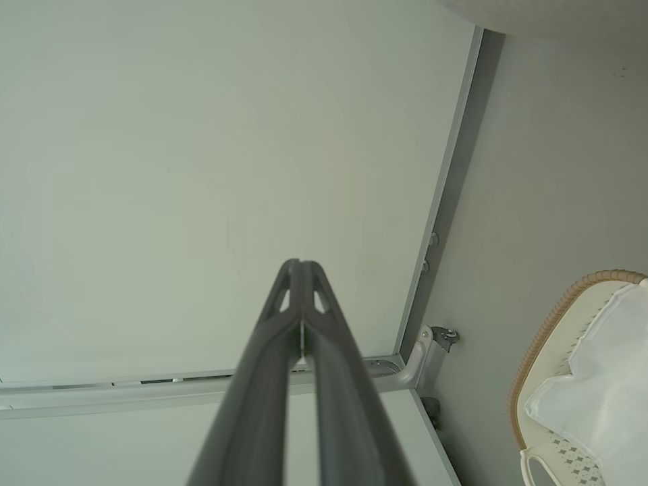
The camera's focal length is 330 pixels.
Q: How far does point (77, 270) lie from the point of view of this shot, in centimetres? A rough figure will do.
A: 69
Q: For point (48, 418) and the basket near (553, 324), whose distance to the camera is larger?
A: point (48, 418)
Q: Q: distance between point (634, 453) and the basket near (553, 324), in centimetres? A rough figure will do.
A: 17
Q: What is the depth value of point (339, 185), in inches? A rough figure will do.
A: 29
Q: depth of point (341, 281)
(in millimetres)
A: 866
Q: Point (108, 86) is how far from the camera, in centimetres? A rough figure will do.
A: 54
